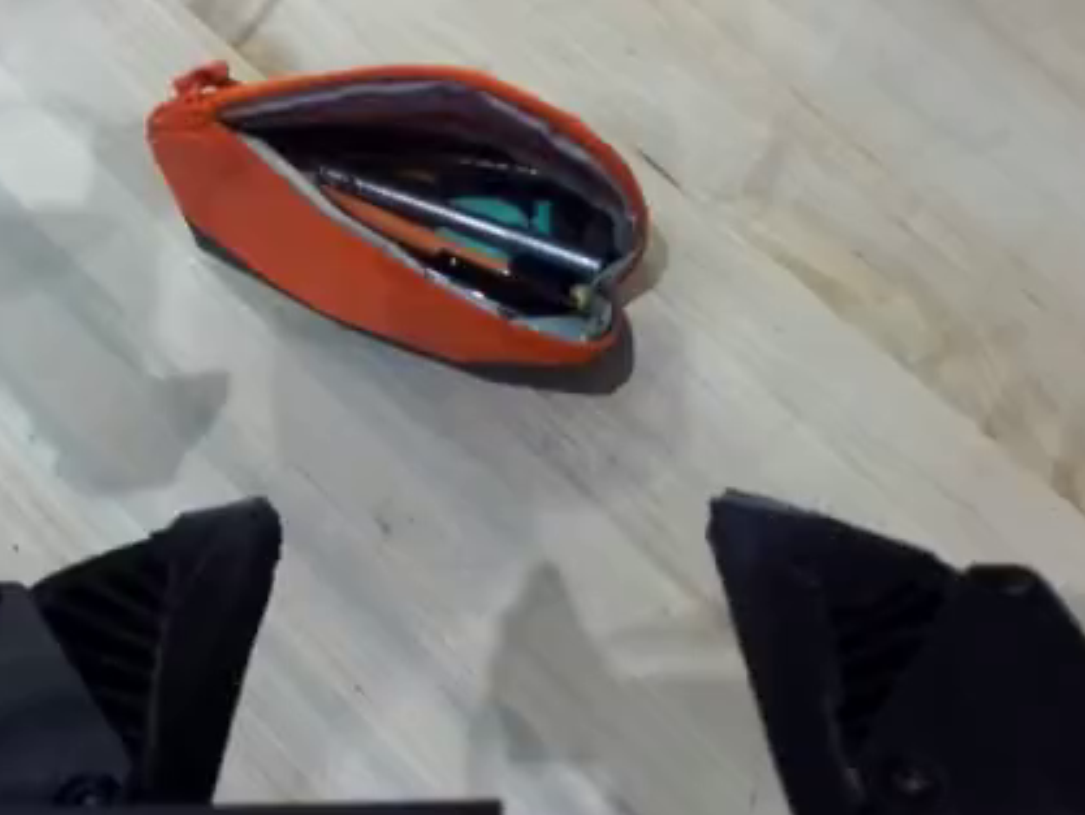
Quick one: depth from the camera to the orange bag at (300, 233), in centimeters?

It's 39.7 cm away.

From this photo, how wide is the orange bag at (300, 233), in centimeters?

Best guess: 11.4 cm.

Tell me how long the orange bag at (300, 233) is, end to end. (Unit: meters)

It's about 0.212 m long.

